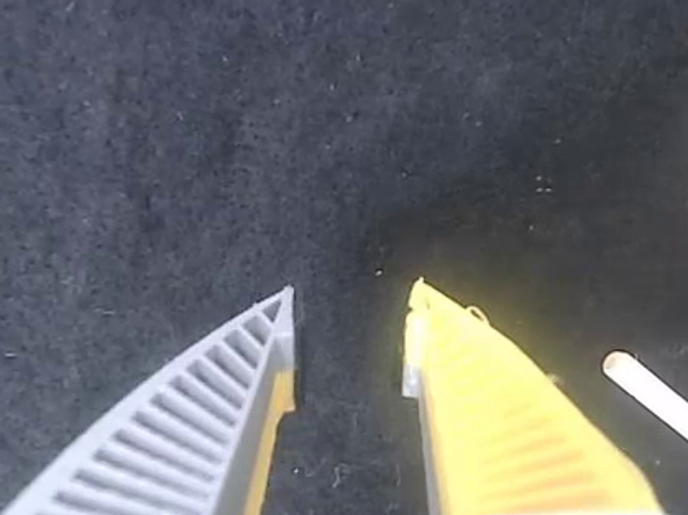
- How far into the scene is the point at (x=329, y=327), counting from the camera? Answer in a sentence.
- The point at (x=329, y=327) is at a depth of 139 mm.
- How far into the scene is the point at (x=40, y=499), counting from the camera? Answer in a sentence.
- The point at (x=40, y=499) is at a depth of 83 mm.
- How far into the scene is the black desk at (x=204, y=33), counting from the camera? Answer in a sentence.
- The black desk at (x=204, y=33) is at a depth of 124 mm.
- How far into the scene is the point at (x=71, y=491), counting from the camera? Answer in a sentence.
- The point at (x=71, y=491) is at a depth of 84 mm.
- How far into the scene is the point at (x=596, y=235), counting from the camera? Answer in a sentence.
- The point at (x=596, y=235) is at a depth of 133 mm.
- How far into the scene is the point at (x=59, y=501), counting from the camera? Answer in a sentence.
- The point at (x=59, y=501) is at a depth of 82 mm.
